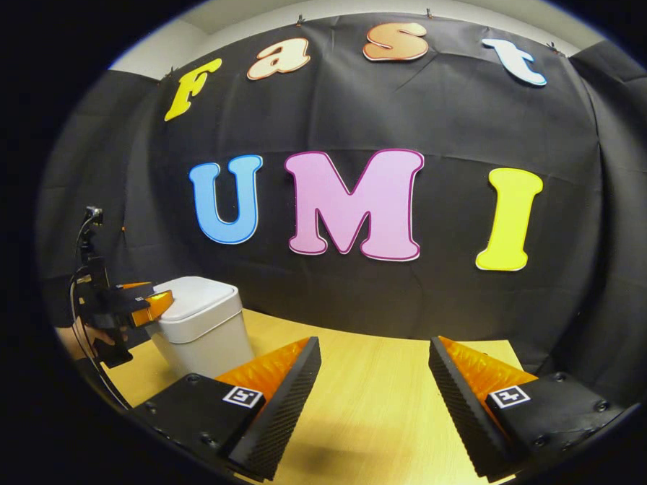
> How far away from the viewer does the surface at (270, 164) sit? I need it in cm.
approx. 65.0 cm
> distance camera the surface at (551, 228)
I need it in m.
approx. 0.423 m
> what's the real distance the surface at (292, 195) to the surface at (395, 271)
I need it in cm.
approx. 37.9 cm
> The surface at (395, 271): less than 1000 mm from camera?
yes
